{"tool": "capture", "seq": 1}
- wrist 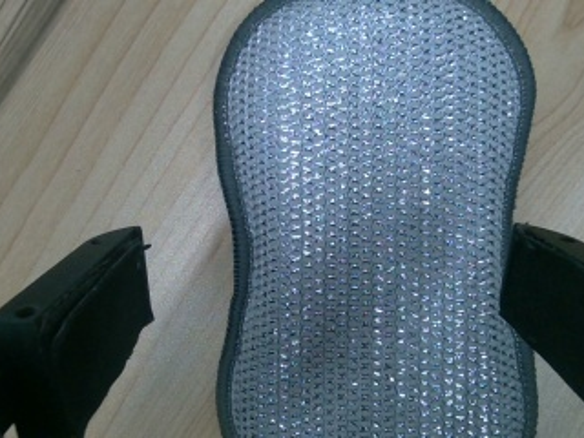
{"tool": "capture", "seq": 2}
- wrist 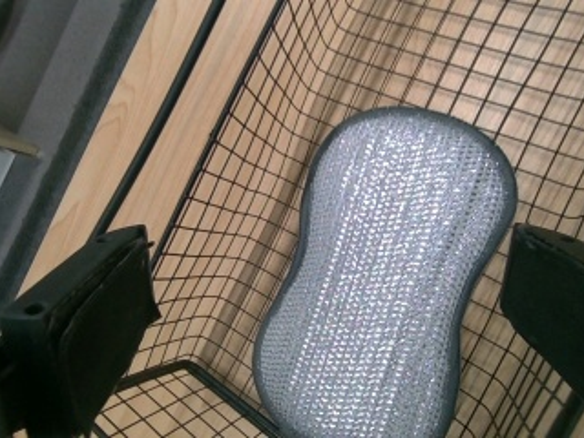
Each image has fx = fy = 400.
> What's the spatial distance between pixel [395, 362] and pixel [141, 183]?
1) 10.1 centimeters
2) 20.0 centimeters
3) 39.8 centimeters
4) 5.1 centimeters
2
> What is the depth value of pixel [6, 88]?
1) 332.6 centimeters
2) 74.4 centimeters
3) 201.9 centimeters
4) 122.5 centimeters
4
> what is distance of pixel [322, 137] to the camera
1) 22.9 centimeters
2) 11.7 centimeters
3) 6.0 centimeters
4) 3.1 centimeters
1
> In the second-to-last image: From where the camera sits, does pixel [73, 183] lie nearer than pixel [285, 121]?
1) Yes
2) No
2
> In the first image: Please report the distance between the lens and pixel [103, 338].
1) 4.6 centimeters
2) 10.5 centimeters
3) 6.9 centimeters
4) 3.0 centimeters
3
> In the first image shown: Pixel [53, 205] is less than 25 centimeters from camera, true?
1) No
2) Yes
2
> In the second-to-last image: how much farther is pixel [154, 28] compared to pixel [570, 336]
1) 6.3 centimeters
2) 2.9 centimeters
1
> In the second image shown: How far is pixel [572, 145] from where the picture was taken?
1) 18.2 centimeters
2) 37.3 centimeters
1
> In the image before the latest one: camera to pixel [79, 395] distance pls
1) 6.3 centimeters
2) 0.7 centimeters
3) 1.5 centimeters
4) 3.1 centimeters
1
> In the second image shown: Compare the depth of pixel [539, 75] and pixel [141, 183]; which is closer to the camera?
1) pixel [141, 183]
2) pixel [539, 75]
2
